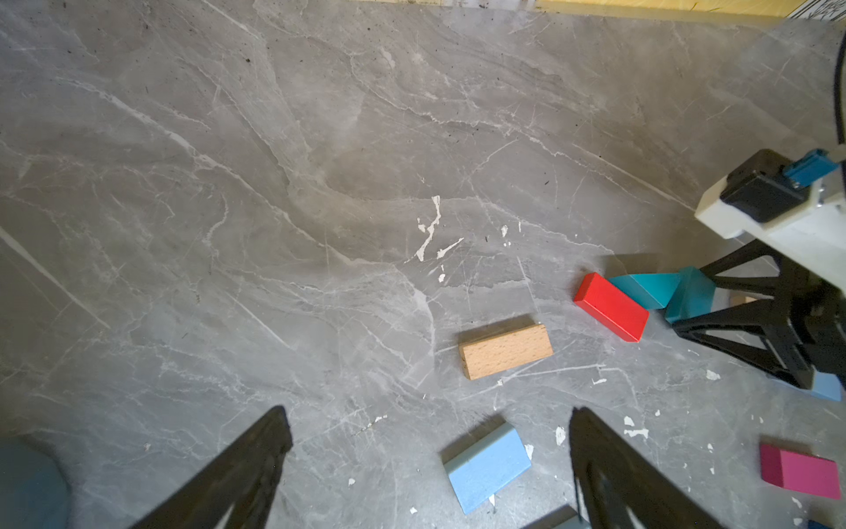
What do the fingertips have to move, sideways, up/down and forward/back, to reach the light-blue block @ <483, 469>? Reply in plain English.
The three-part move needed to put the fingertips on the light-blue block @ <483, 469> is 43 millimeters to the right, 138 millimeters down and 65 millimeters forward.

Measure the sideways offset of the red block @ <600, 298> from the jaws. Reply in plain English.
Relative to the jaws, the side-to-side position of the red block @ <600, 298> is 157 millimeters to the right.

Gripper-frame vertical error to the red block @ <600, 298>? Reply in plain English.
The TCP, moving up or down in the gripper frame to center on the red block @ <600, 298>, needs to go 59 millimeters down.

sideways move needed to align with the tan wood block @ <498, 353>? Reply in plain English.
The sideways correction needed to align the end effector with the tan wood block @ <498, 353> is 59 millimeters to the right.

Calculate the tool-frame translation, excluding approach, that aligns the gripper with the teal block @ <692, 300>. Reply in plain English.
To center the teal block @ <692, 300> on the tool axis, the gripper moves 231 millimeters to the right and 57 millimeters down.

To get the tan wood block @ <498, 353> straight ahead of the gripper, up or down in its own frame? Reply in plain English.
For pointing at the tan wood block @ <498, 353>, the required vertical shift in the gripper frame is down.

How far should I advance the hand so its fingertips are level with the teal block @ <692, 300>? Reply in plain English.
The fingertips would draw even with the teal block @ <692, 300> after a forward move of 149 millimeters.

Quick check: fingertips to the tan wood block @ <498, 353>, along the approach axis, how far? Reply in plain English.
The forward offset of the tan wood block @ <498, 353> from the gripper's fingertips along the gripper's pointing direction is 117 millimeters.

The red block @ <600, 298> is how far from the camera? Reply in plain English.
The red block @ <600, 298> lies at roughly 262 millimeters from the camera.

